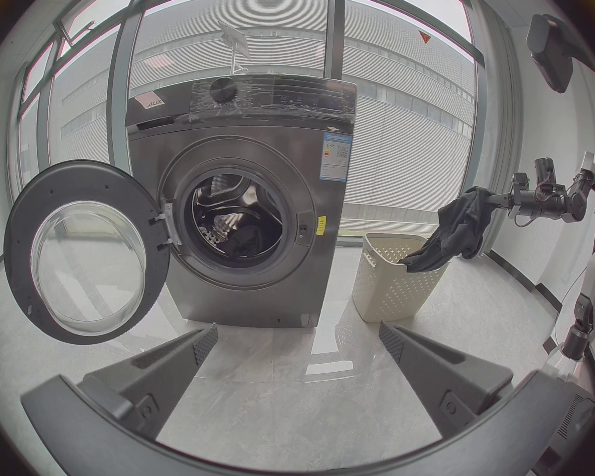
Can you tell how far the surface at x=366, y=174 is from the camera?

Approximately 1155mm.

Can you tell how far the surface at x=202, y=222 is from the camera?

Approximately 506mm.

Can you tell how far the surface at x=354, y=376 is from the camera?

Approximately 500mm.

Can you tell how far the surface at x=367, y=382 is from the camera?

Approximately 476mm.

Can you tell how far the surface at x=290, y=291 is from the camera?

Approximately 562mm.

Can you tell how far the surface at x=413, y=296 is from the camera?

Approximately 649mm.

